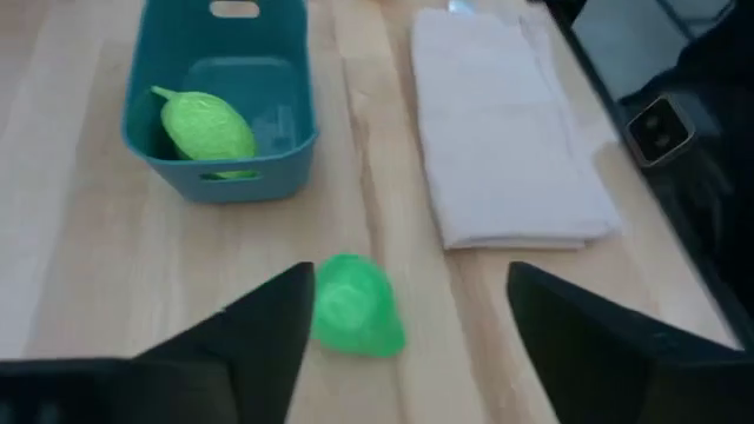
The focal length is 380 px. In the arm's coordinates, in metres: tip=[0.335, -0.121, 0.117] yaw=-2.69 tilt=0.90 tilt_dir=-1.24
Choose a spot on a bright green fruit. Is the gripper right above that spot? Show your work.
Bright green fruit: at (352, 303)
Where the gripper would land: (371, 354)
Offset right in the picture ≈ -0.012 m
Offset up in the picture ≈ 0.018 m
Picture right, in the arm's axes = (cos(yaw), sin(yaw)) = (cos(-2.69), sin(-2.69)) = (-0.900, -0.436)
Picture up, in the arm's axes = (-sin(yaw), cos(yaw)) = (0.436, -0.900)
Move = offset right × picture right + offset up × picture up = -0.012 × (-0.900, -0.436) + 0.018 × (0.436, -0.900) = (0.019, -0.011) m
Goal = tip + move = (0.335, -0.121) + (0.019, -0.011) = (0.354, -0.132) m
Distance to move = √(0.019² + (-0.011)²) = 0.022 m
Lined up (within 0.02 m)? 0.022 ≥ 0.02, so no
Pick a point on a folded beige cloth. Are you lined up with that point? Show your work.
Folded beige cloth: at (507, 130)
Where the gripper would land: (371, 354)
Offset right in the picture ≈ 0.104 m
Offset up in the picture ≈ 0.171 m
Picture right, in the arm's axes = (cos(yaw), sin(yaw)) = (cos(-2.69), sin(-2.69)) = (-0.900, -0.436)
Picture up, in the arm's axes = (-sin(yaw), cos(yaw)) = (0.436, -0.900)
Move = offset right × picture right + offset up × picture up = 0.104 × (-0.900, -0.436) + 0.171 × (0.436, -0.900) = (-0.019, -0.199) m
Goal = tip + move = (0.335, -0.121) + (-0.019, -0.199) = (0.316, -0.320) m
Distance to move = √((-0.019)² + (-0.199)²) = 0.200 m
Lined up (within 0.02 m)? 0.200 ≥ 0.02, so no
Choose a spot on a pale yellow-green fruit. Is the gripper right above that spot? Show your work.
Pale yellow-green fruit: at (203, 125)
Where the gripper would land: (371, 354)
Offset right in the picture ≈ -0.102 m
Offset up in the picture ≈ 0.115 m
Picture right, in the arm's axes = (cos(yaw), sin(yaw)) = (cos(-2.69), sin(-2.69)) = (-0.900, -0.436)
Picture up, in the arm's axes = (-sin(yaw), cos(yaw)) = (0.436, -0.900)
Move = offset right × picture right + offset up × picture up = -0.102 × (-0.900, -0.436) + 0.115 × (0.436, -0.900) = (0.142, -0.059) m
Goal = tip + move = (0.335, -0.121) + (0.142, -0.059) = (0.477, -0.180) m
Distance to move = √(0.142² + (-0.059)²) = 0.154 m
Lined up (within 0.02 m)? 0.154 ≥ 0.02, so no
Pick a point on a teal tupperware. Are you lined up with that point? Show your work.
Teal tupperware: at (265, 174)
Where the gripper would land: (371, 354)
Offset right in the picture ≈ -0.065 m
Offset up in the picture ≈ 0.089 m
Picture right, in the arm's axes = (cos(yaw), sin(yaw)) = (cos(-2.69), sin(-2.69)) = (-0.900, -0.436)
Picture up, in the arm's axes = (-sin(yaw), cos(yaw)) = (0.436, -0.900)
Move = offset right × picture right + offset up × picture up = -0.065 × (-0.900, -0.436) + 0.089 × (0.436, -0.900) = (0.097, -0.052) m
Goal = tip + move = (0.335, -0.121) + (0.097, -0.052) = (0.432, -0.173) m
Distance to move = √(0.097² + (-0.052)²) = 0.110 m
Lined up (within 0.02 m)? 0.110 ≥ 0.02, so no
